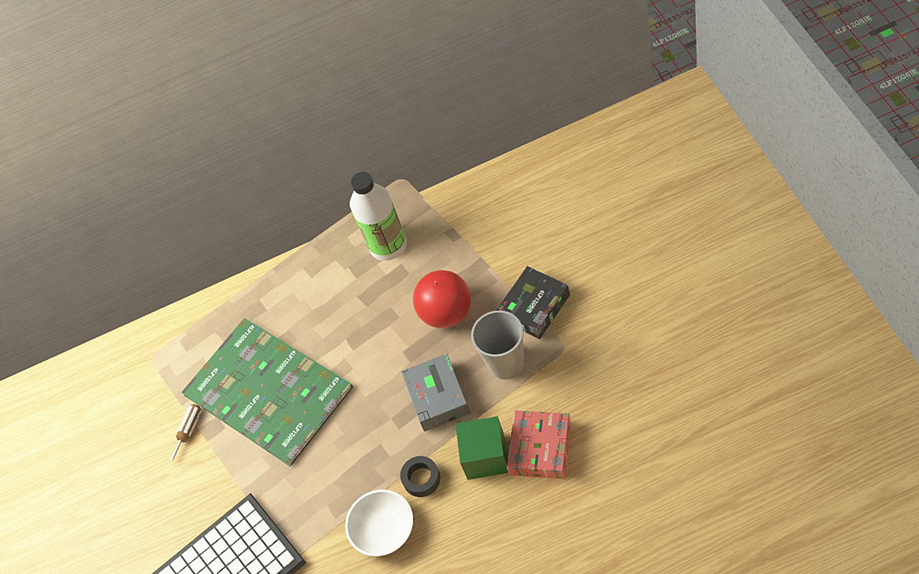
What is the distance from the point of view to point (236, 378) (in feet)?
6.019

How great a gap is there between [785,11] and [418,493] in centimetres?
78.6

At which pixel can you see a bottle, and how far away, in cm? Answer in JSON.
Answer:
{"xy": [377, 218], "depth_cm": 181.3}

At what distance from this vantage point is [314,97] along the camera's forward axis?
2.043 m

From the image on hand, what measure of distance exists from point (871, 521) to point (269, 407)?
0.820 m

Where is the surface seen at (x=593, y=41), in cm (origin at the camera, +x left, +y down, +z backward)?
(-23.2, -42.5, -220.5)

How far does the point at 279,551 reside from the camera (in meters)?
1.680

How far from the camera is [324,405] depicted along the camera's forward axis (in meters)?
1.786

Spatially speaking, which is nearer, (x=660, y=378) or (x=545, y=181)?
(x=660, y=378)

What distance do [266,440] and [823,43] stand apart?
5.240 feet

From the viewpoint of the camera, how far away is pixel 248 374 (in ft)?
6.020

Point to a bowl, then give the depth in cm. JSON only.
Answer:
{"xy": [379, 522], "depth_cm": 169.1}

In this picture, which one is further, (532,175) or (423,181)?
(423,181)

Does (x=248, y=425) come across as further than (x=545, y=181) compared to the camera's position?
No

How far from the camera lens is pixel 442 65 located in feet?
6.897

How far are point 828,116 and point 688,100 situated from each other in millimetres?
384

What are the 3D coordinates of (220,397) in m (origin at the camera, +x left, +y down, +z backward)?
(0.343, 0.159, -1.823)

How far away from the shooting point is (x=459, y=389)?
173.8 centimetres

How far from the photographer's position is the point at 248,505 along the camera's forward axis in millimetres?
1722
